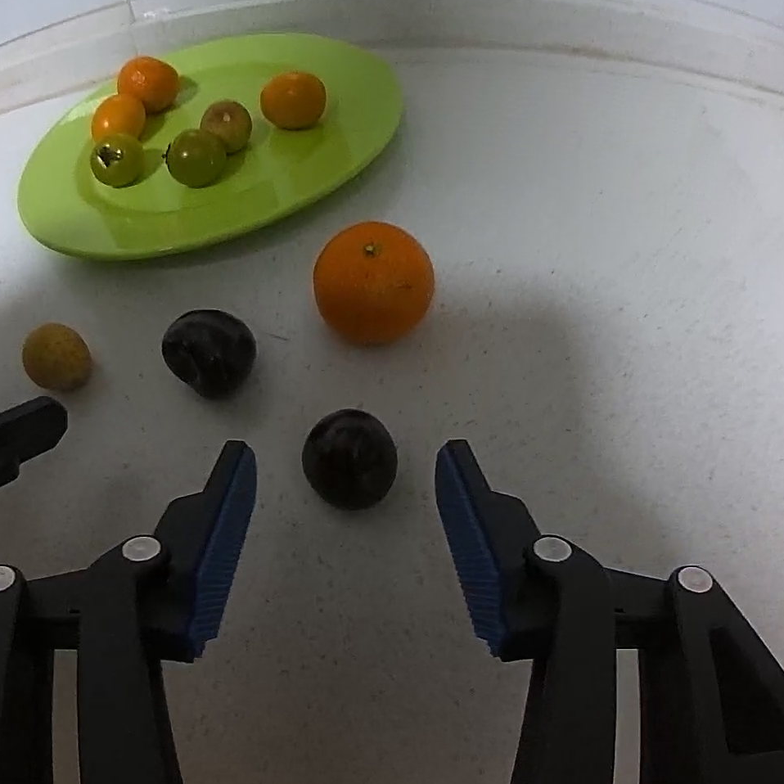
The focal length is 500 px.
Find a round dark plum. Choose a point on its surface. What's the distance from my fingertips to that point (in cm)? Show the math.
Where the fingertips would meet: pixel (349, 456), depth ≈ 12.9 cm
Round dark plum: pixel (348, 457), depth ≈ 12.7 cm
Ahead = object depth - fingertip depth = 12.7 - 12.9 = -0.2 cm
Right of the fingertips ≈ 0.0 cm
Down from the fingertips ≈ 0.0 cm
Distance = √(ahead² + right² + down²) = √((-0.2)² + 0.0² + 0.0²) = 0.2 cm
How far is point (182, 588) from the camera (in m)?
0.07
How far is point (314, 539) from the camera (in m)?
0.14
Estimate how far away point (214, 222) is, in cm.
19.6
